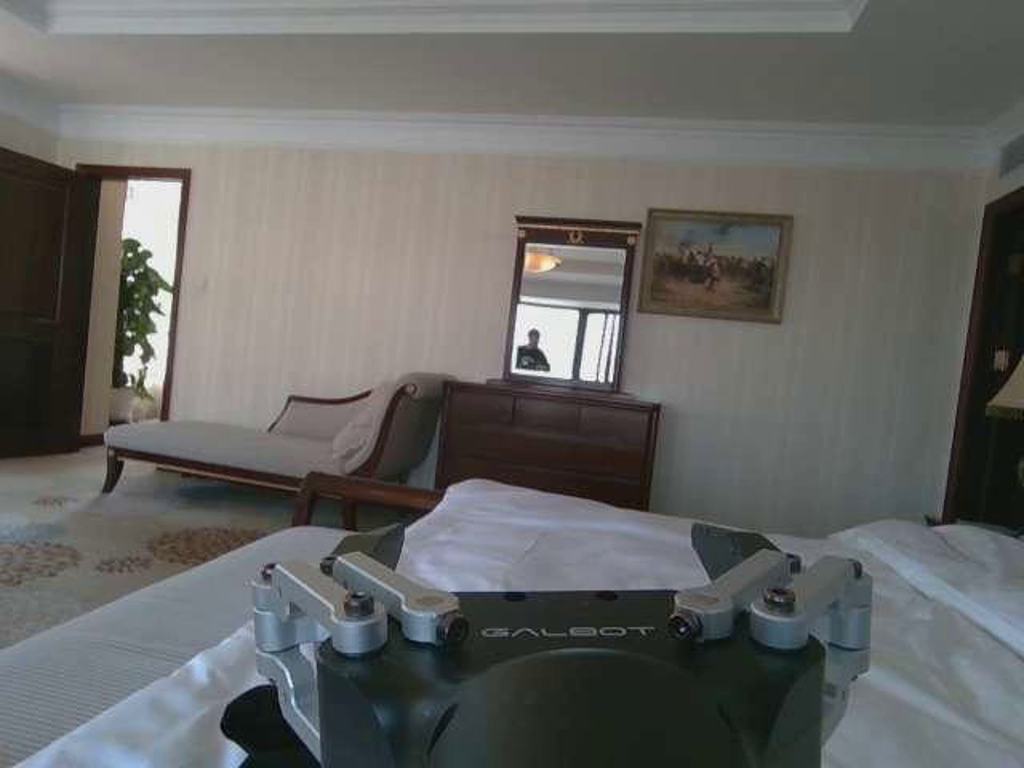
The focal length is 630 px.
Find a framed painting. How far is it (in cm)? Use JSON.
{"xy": [712, 264], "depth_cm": 356.0}
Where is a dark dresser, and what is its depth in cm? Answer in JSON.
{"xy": [546, 439], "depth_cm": 329.6}
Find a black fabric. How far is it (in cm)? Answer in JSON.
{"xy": [253, 724], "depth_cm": 48.3}
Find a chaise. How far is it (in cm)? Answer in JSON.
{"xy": [375, 432], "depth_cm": 323.4}
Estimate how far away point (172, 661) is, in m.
1.017
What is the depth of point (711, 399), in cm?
358.5
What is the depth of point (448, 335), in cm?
388.9
